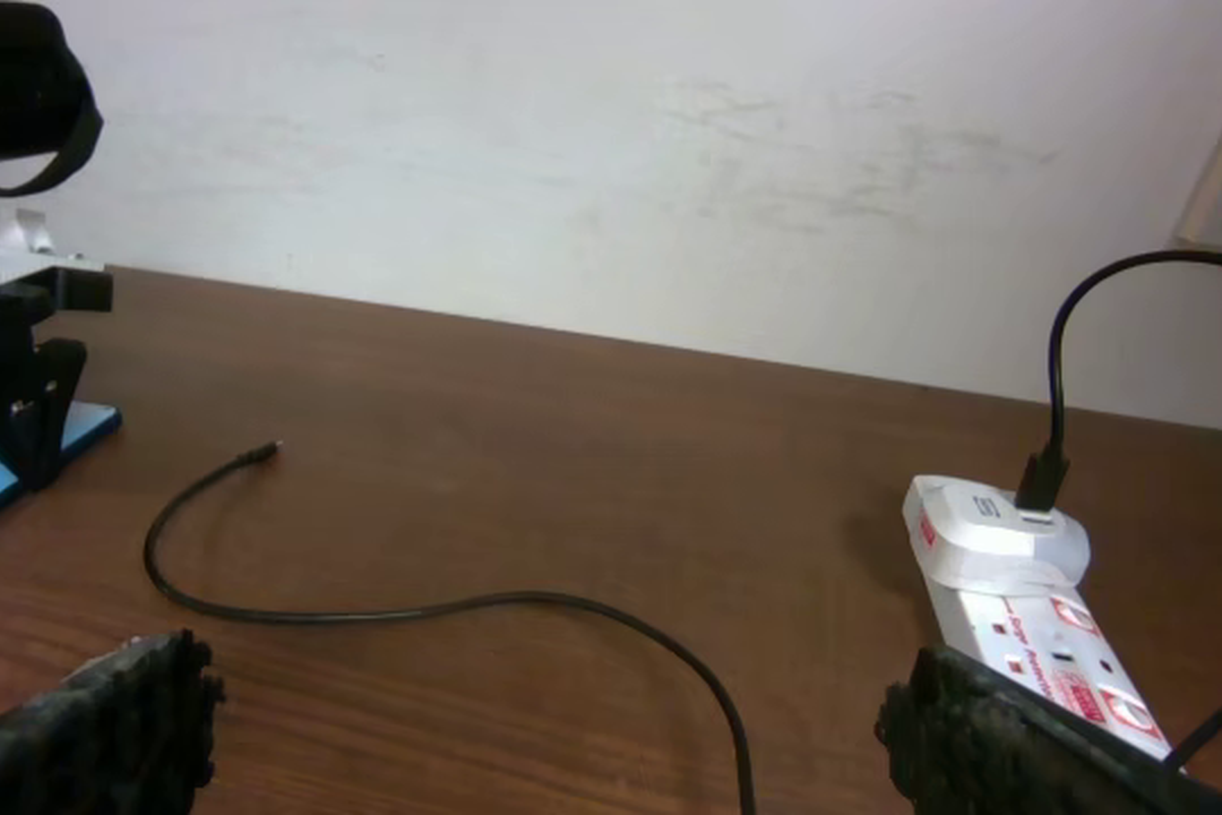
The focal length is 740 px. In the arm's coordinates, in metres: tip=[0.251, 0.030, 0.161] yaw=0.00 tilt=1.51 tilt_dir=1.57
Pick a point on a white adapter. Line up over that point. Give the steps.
White adapter: pixel (1001, 515)
Where the gripper would land: below the picture
Offset right in the picture ≈ 0.211 m
Offset up in the picture ≈ 0.210 m
Picture right, in the arm's axes = (cos(yaw), sin(yaw)) = (cos(0.00), sin(0.00)) = (1.000, 0.000)
Picture up, in the arm's axes = (-sin(yaw), cos(yaw)) = (0.000, 1.000)
Move = offset right × picture right + offset up × picture up = 0.211 × (1.000, 0.000) + 0.210 × (0.000, 1.000) = (0.211, 0.210) m
New position = tip + move = (0.251, 0.030) + (0.211, 0.210) = (0.462, 0.240) m
Length of the move = √(0.211² + 0.210²) = 0.298 m
Lined up to begin with (within 0.02 m)? 0.298 ≥ 0.02, so no
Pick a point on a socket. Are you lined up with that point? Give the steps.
Socket: pixel (1030, 598)
Where the gripper would land: below the picture
Offset right in the picture ≈ 0.227 m
Offset up in the picture ≈ 0.190 m
Picture right, in the arm's axes = (cos(yaw), sin(yaw)) = (cos(0.00), sin(0.00)) = (1.000, 0.000)
Picture up, in the arm's axes = (-sin(yaw), cos(yaw)) = (0.000, 1.000)
Move = offset right × picture right + offset up × picture up = 0.227 × (1.000, 0.000) + 0.190 × (0.000, 1.000) = (0.227, 0.190) m
New position = tip + move = (0.251, 0.030) + (0.227, 0.190) = (0.478, 0.220) m
Length of the move = √(0.227² + 0.190²) = 0.296 m
Lined up (within 0.02 m)? 0.296 ≥ 0.02, so no
